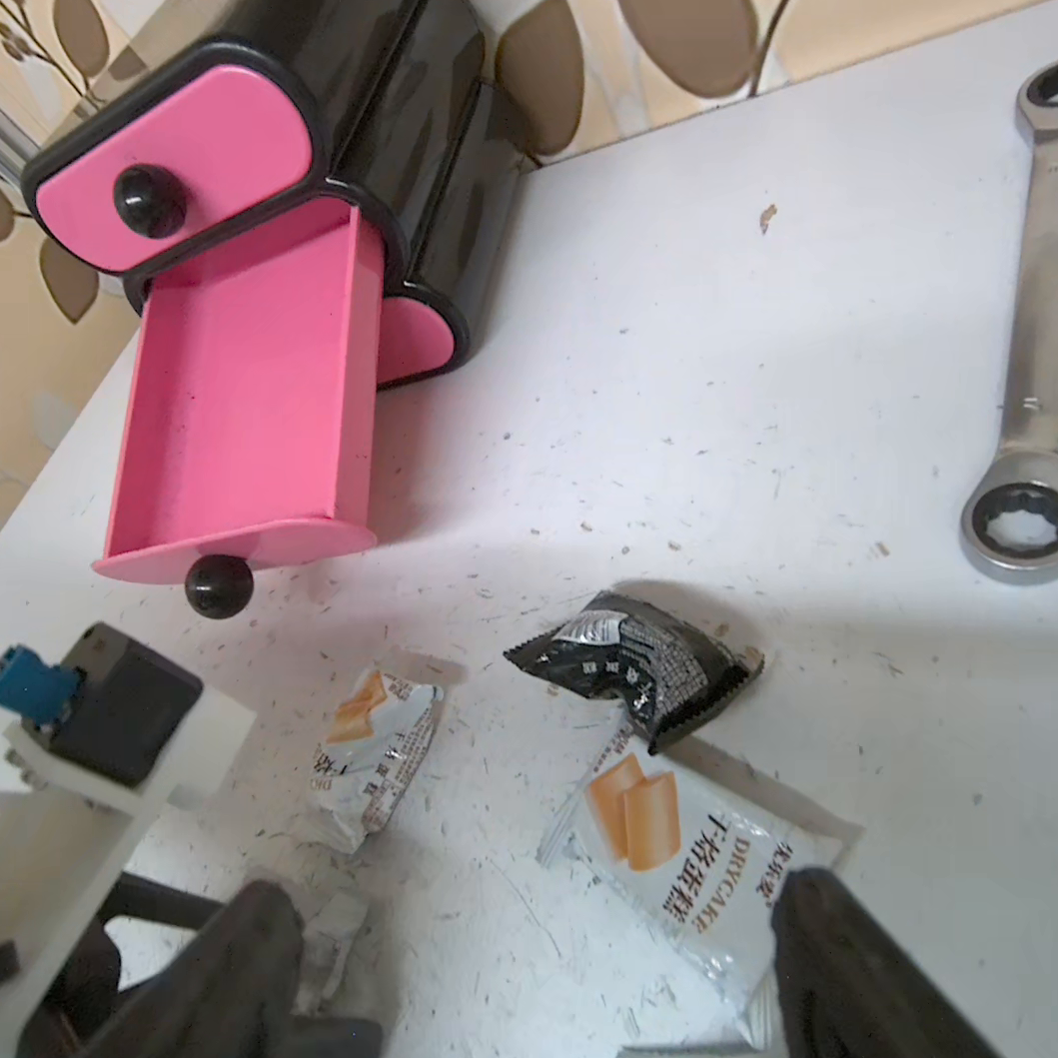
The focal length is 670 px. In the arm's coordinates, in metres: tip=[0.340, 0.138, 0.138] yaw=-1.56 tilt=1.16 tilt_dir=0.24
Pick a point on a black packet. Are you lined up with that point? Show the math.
Black packet: pixel (623, 647)
Going straight down, the gripper lands at: (735, 998)
Gap right in the image ≈ -0.015 m
Gap up in the image ≈ 0.093 m
Image right, in the arm's axes = (cos(yaw), sin(yaw)) = (cos(-1.56), sin(-1.56)) = (0.011, -1.000)
Image up, in the arm's axes = (-sin(yaw), cos(yaw)) = (1.000, 0.011)
Move = gap right · image right + gap up · image up = -0.015 · (0.011, -1.000) + 0.093 · (1.000, 0.011) = (0.093, 0.016) m
Target = tip + move = (0.340, 0.138) + (0.093, 0.016) = (0.433, 0.154) m
Length of the move = √(0.093² + 0.016²) = 0.094 m
Lined up (within 0.02 m)? 0.094 ≥ 0.02, so no
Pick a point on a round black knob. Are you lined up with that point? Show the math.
Round black knob: pixel (151, 198)
Going straight down, the gripper lands at: (735, 998)
Gap right in the image ≈ -0.190 m
Gap up in the image ≈ 0.296 m
Image right, in the arm's axes = (cos(yaw), sin(yaw)) = (cos(-1.56), sin(-1.56)) = (0.011, -1.000)
Image up, in the arm's axes = (-sin(yaw), cos(yaw)) = (1.000, 0.011)
Move = gap right · image right + gap up · image up = -0.190 · (0.011, -1.000) + 0.296 · (1.000, 0.011) = (0.294, 0.193) m
Target = tip + move = (0.340, 0.138) + (0.294, 0.193) = (0.634, 0.331) m
Length of the move = √(0.294² + 0.193²) = 0.352 m
Lined up (within 0.02 m)? 0.352 ≥ 0.02, so no
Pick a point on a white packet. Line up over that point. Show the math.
White packet: pixel (378, 735)
Going straight down, the gripper lands at: (735, 998)
Gap right in the image ≈ -0.126 m
Gap up in the image ≈ 0.086 m
Image right, in the arm's axes = (cos(yaw), sin(yaw)) = (cos(-1.56), sin(-1.56)) = (0.011, -1.000)
Image up, in the arm's axes = (-sin(yaw), cos(yaw)) = (1.000, 0.011)
Move = gap right · image right + gap up · image up = -0.126 · (0.011, -1.000) + 0.086 · (1.000, 0.011) = (0.085, 0.127) m
Target = tip + move = (0.340, 0.138) + (0.085, 0.127) = (0.425, 0.265) m
Length of the move = √(0.085² + 0.127²) = 0.153 m
Lined up before moving (within 0.02 m)? 0.153 ≥ 0.02, so no
